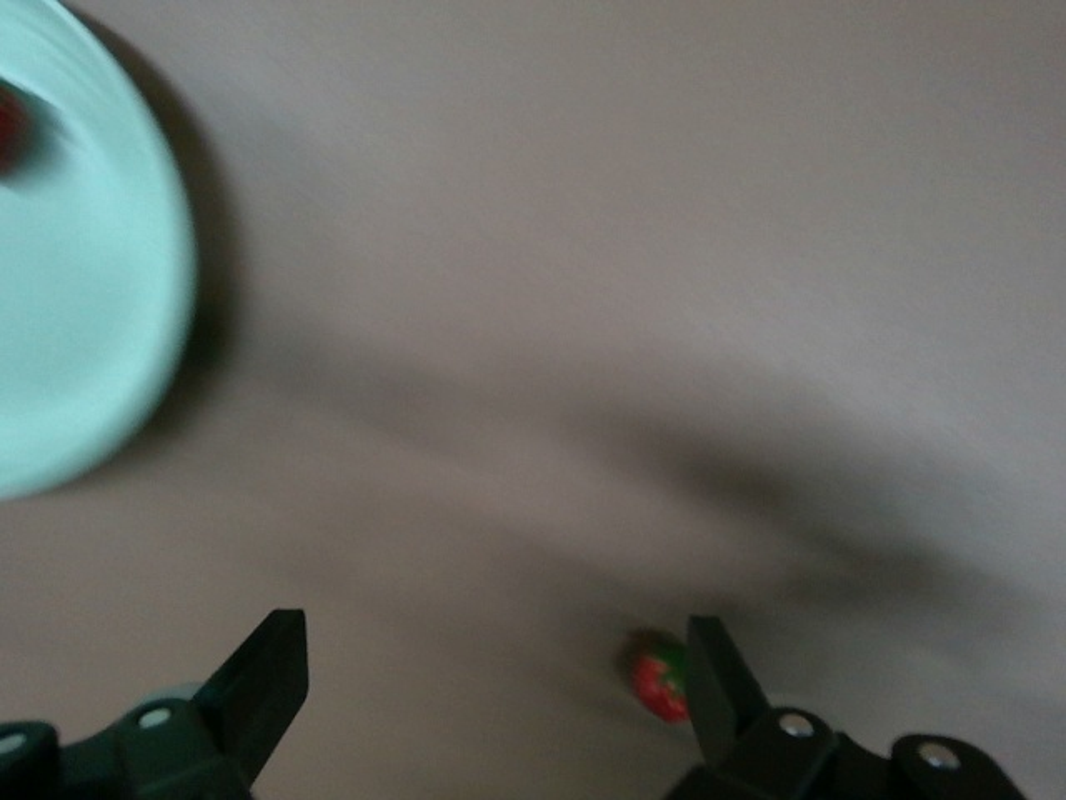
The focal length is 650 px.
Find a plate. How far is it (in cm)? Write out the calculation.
Pixel: (97, 259)
Edge pixels: (97, 40), (97, 462)
Apparent size = 462 − 40 = 422 px
Physical size ≈ 14.8 cm
Distance from the camera = focal length × physical size ÷ apparent size = 650 × 14.8 ÷ 422 = 22.8 cm
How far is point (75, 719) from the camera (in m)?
0.294
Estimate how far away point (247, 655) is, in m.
0.125
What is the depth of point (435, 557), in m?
0.282
